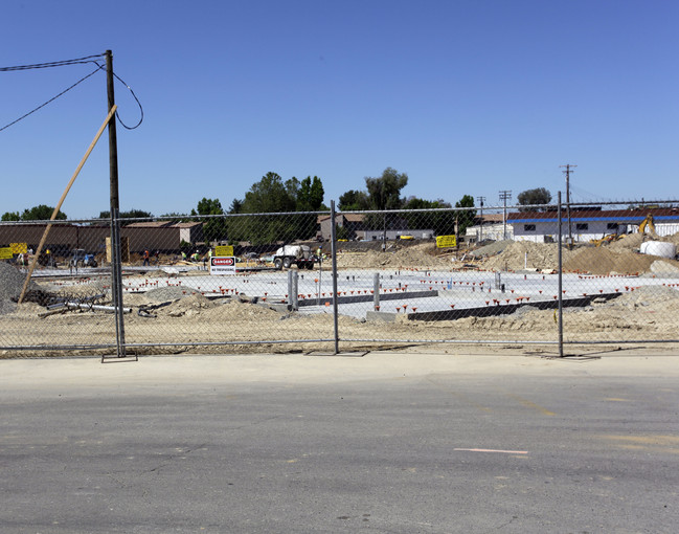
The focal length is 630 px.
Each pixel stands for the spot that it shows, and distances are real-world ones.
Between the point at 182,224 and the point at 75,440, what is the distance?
50.4m

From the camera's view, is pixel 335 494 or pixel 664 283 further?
pixel 664 283

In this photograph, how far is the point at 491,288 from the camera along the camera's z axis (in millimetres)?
26922

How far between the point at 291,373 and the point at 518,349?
4.06 meters

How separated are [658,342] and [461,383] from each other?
456cm

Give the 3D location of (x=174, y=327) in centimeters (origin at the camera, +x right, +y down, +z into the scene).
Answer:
(-396, 144, 1499)

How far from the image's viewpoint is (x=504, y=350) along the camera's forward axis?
10586 millimetres

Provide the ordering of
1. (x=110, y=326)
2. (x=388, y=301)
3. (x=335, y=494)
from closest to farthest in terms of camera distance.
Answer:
(x=335, y=494)
(x=110, y=326)
(x=388, y=301)

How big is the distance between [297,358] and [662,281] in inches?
1096

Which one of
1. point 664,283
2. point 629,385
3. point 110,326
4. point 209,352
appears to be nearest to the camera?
point 629,385

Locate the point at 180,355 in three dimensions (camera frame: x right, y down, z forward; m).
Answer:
(-2.74, 1.52, 10.78)

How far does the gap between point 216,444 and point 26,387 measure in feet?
13.4

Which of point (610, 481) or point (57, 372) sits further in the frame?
point (57, 372)

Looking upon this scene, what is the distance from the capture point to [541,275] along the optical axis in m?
37.3

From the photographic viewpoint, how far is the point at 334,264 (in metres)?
9.50

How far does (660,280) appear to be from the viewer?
3281cm

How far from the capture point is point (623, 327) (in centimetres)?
1430

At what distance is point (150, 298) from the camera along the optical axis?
20453mm

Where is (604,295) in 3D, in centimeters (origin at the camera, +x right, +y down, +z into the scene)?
(868, 94, 2055)

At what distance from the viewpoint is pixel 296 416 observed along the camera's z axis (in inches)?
265

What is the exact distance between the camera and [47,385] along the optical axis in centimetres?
858

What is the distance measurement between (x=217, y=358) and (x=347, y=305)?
10544 mm
